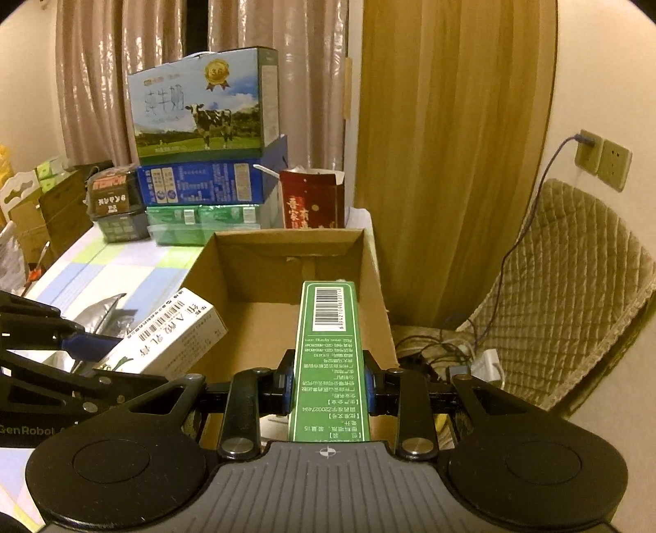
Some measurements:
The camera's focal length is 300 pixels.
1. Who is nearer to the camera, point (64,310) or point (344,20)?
point (64,310)
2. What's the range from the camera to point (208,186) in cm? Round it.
53
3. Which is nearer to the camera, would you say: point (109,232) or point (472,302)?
point (109,232)
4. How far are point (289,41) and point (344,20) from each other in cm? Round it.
27
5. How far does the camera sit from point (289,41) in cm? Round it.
107
